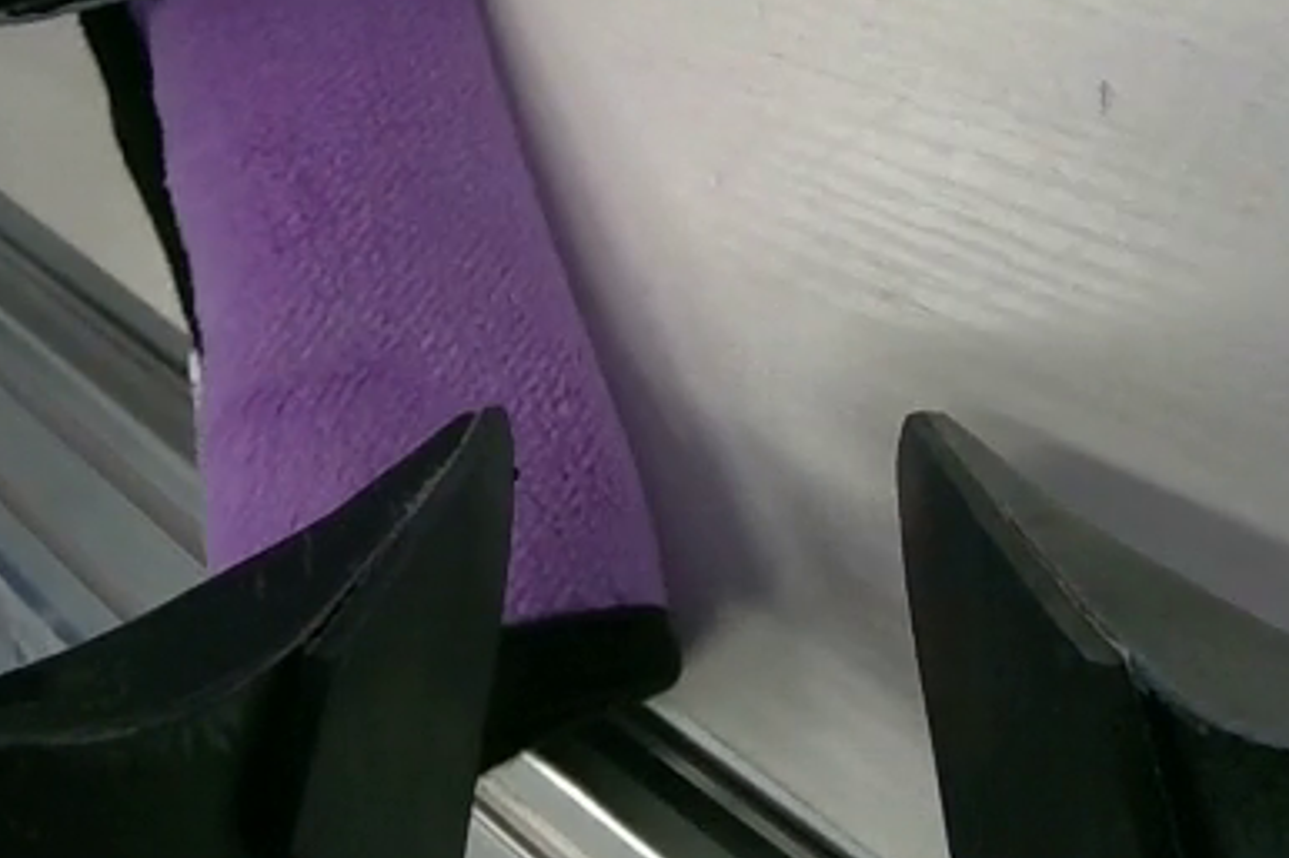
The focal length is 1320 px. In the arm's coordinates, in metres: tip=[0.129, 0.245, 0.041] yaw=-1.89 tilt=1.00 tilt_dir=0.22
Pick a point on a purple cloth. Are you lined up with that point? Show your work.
Purple cloth: at (379, 285)
Going straight down, the gripper lands at: (850, 411)
Offset right in the image ≈ -0.053 m
Offset up in the image ≈ 0.016 m
Image right, in the arm's axes = (cos(yaw), sin(yaw)) = (cos(-1.89), sin(-1.89)) = (-0.314, -0.949)
Image up, in the arm's axes = (-sin(yaw), cos(yaw)) = (0.949, -0.314)
Move = offset right * image right + offset up * image up = -0.053 * (-0.314, -0.949) + 0.016 * (0.949, -0.314) = (0.032, 0.045) m
New position = tip + move = (0.129, 0.245) + (0.032, 0.045) = (0.161, 0.290) m
Length of the move = sqrt(0.032^2 + 0.045^2) = 0.055 m
Lined up (within 0.02 m)? 0.055 >= 0.02, so no
